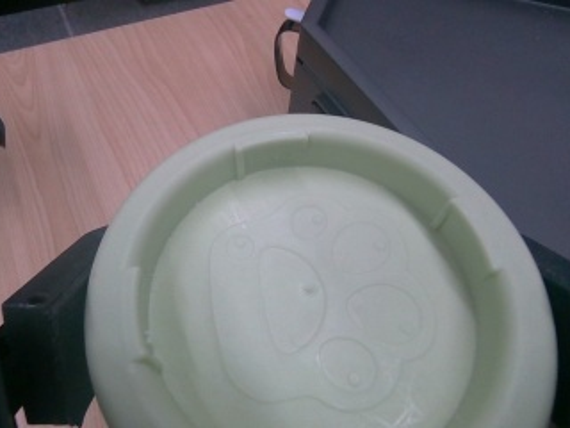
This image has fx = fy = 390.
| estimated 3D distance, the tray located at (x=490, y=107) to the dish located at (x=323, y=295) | 19.7 cm |
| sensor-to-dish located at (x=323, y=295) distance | 7.1 cm |
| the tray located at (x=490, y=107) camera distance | 21.9 cm |
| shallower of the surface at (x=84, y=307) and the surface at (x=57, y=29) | The surface at (x=84, y=307) |
